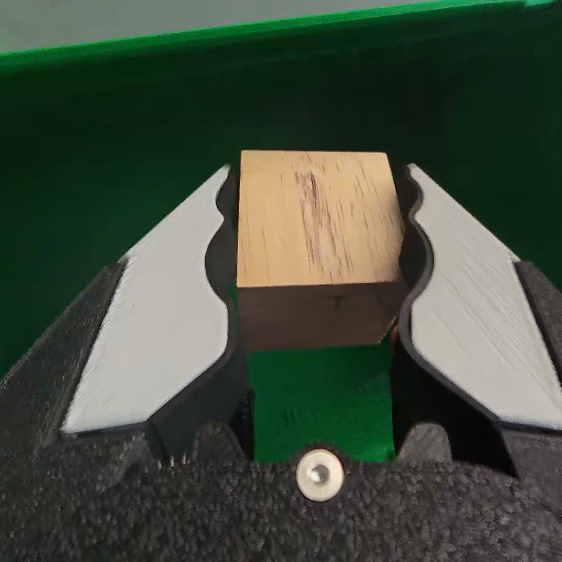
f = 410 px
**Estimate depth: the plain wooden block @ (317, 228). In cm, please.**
12 cm.

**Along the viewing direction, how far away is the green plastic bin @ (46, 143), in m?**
0.20 m.

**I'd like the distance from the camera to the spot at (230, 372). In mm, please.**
76 mm.

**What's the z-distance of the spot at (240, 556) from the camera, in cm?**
5 cm.

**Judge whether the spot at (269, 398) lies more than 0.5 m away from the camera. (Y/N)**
N.

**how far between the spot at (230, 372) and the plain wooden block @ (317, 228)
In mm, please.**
58 mm.

